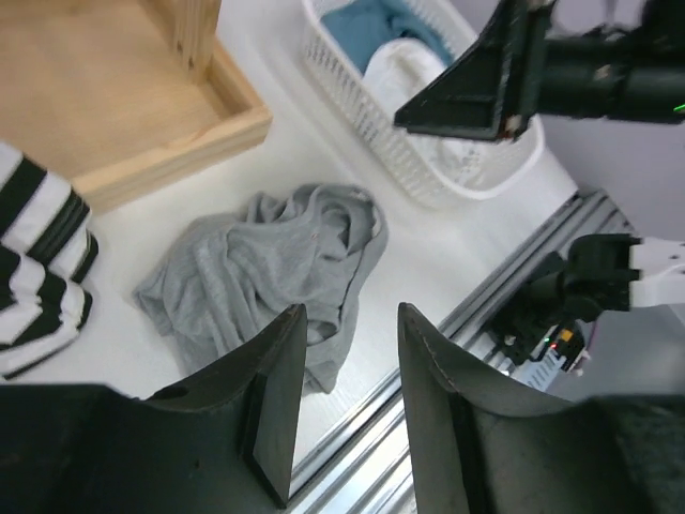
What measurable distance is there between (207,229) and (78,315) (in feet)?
0.411

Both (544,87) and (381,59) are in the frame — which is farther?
(381,59)

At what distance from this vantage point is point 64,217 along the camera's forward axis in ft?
1.092

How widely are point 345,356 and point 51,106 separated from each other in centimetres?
38.7

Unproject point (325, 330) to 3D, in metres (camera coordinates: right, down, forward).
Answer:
(-0.021, 0.069, 0.398)

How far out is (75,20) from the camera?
44.8cm

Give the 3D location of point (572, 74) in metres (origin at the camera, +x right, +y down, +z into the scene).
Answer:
(0.155, -0.127, 0.287)

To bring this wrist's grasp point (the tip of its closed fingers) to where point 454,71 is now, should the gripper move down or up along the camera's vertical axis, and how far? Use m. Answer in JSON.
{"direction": "up", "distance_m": 0.155}

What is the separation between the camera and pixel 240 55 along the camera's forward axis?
1.737ft

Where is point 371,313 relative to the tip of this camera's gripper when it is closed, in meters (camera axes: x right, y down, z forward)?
(0.027, 0.045, 0.332)

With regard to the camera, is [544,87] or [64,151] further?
[64,151]

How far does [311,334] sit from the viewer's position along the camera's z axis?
14.65 inches

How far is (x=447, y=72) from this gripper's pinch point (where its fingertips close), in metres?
0.232

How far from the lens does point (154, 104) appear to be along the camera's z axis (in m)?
0.454

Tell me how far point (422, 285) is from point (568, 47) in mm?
304

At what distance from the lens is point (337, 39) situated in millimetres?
564

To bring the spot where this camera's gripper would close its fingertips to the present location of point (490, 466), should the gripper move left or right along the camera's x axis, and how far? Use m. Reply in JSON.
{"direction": "right", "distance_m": 0.018}

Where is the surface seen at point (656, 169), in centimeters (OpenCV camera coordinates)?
(50.5, -14.4, 67.6)

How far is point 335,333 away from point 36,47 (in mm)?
419

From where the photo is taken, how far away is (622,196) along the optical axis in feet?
2.406

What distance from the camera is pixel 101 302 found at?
0.375m

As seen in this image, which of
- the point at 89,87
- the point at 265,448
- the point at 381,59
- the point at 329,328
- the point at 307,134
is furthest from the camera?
the point at 381,59

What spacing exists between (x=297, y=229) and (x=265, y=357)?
30.9 centimetres

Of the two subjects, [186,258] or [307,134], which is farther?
[307,134]

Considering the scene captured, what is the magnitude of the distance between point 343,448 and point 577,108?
0.365 metres

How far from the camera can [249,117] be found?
17.37 inches

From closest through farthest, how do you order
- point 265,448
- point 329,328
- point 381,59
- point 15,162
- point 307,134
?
point 265,448
point 15,162
point 329,328
point 307,134
point 381,59
